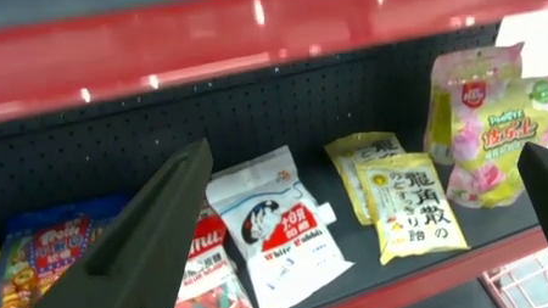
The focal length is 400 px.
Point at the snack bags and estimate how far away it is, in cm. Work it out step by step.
Position in the image: (412, 201)
Edges: (371, 215), (445, 195)
Size in the image = √((445 - 371)² + (215 - 195)²) = 77 px
Actual size ≈ 12.3 cm
Distance = focal length × actual size / size in the image = 400 × 12.3 / 77 = 63.9 cm
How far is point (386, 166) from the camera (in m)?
0.658
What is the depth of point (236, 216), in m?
0.561
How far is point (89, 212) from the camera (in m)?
0.588
